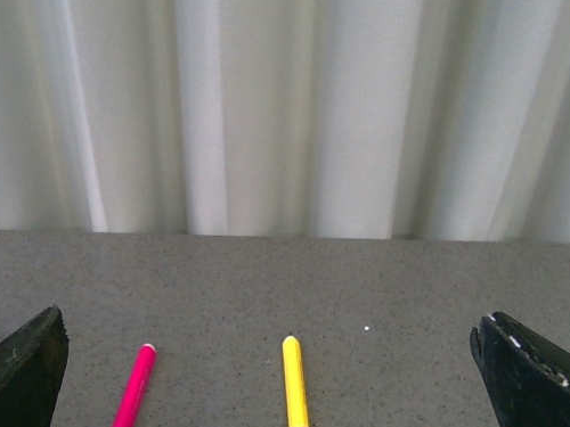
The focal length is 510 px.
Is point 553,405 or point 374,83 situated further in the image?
point 374,83

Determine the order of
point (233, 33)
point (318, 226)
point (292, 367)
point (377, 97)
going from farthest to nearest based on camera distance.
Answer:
1. point (318, 226)
2. point (377, 97)
3. point (233, 33)
4. point (292, 367)

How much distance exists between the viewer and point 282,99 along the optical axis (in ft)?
1.86

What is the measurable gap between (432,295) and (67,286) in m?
0.38

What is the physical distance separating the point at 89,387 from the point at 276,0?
40.1 cm

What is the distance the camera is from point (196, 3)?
489 mm

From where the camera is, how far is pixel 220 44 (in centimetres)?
50.2

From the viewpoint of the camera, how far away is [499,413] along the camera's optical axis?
97 mm

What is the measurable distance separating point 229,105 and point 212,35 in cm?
7.4

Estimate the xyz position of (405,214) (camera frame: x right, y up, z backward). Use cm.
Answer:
(14.8, -0.1, -65.8)

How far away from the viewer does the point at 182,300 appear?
0.51 m

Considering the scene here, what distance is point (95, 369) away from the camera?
0.42m

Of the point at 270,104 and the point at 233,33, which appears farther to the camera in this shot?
the point at 270,104

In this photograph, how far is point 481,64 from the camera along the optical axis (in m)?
0.56

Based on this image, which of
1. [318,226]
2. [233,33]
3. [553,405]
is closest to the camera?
[553,405]

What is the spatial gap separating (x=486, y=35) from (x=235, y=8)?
0.26 m

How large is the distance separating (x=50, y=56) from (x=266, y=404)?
0.42 metres

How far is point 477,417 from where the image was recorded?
1.334 ft

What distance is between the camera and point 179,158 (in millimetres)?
606

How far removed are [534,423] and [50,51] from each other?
571mm

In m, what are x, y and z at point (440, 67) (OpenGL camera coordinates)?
(0.167, 0.159, -0.575)

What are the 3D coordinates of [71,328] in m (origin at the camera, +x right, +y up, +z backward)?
(-0.205, -0.110, -0.464)

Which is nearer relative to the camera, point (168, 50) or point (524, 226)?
point (168, 50)
